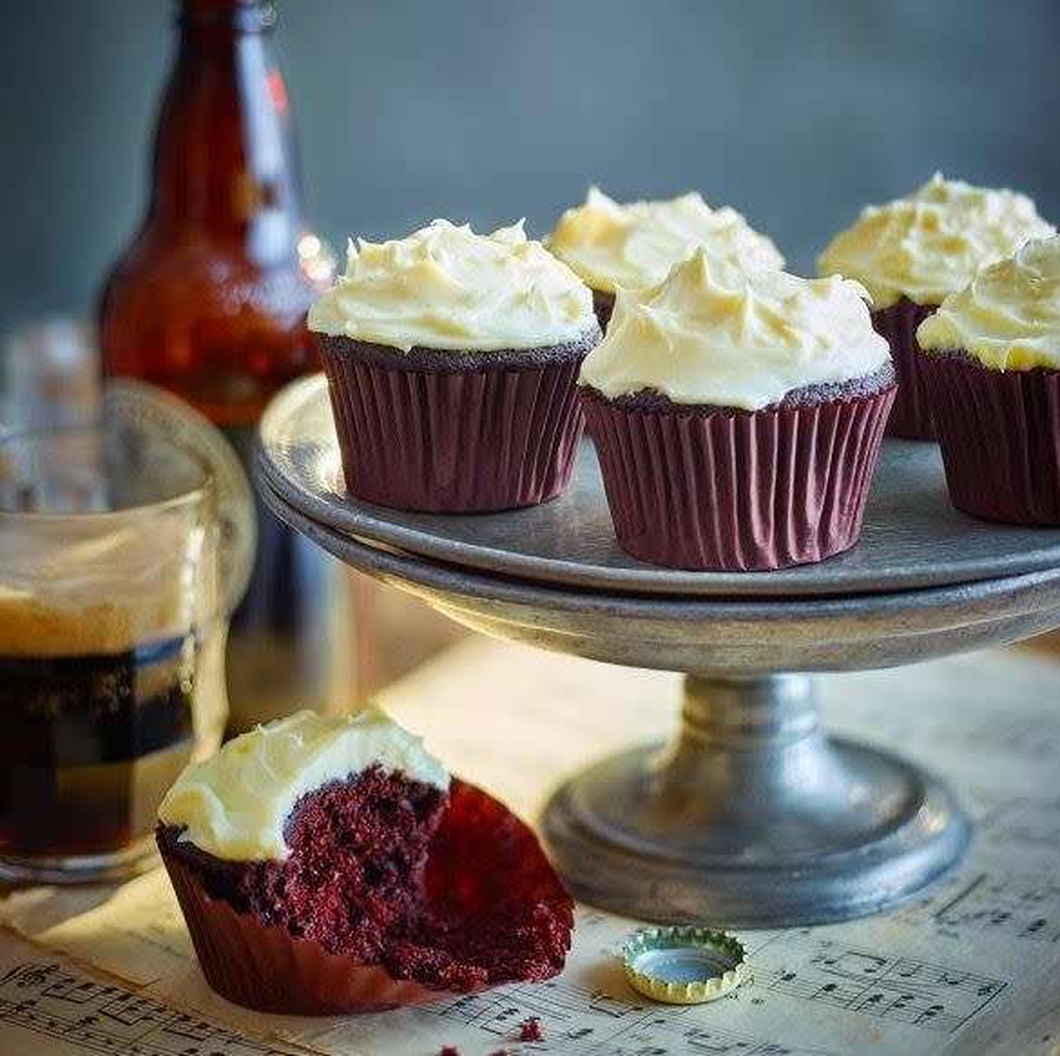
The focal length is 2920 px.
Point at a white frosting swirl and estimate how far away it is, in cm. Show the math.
Position in the image: (736, 337)
Edges: (587, 355), (874, 330)
Span in pixels = sqrt((874 - 587)^2 + (355 - 330)^2) = 288 px
Real span: about 7.1 cm
Distance from the camera = focal length * real span / span in pixels = 2920 * 7.1 / 288 = 72.0 cm
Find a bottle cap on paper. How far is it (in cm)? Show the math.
Position in the image: (684, 964)
Edges: (624, 960), (745, 964)
Span in pixels = sqrt((745 - 624)^2 + (964 - 960)^2) = 121 px
Real span: about 3.1 cm
Distance from the camera = focal length * real span / span in pixels = 2920 * 3.1 / 121 = 74.8 cm
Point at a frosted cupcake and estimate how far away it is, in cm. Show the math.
Position in the image: (354, 873)
Edges: (158, 826), (571, 924)
Span in pixels = sqrt((571 - 158)^2 + (924 - 826)^2) = 424 px
Real span: about 10.8 cm
Distance from the camera = focal length * real span / span in pixels = 2920 * 10.8 / 424 = 74.4 cm
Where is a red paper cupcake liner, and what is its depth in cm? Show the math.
Position in the image: (455, 893)
Edges: (202, 966), (560, 886)
Span in pixels = sqrt((560 - 202)^2 + (966 - 886)^2) = 367 px
Real span: about 9.3 cm
Distance from the camera = focal length * real span / span in pixels = 2920 * 9.3 / 367 = 74.0 cm
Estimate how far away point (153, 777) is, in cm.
81.9
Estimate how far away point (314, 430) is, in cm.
83.1
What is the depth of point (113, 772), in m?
0.809
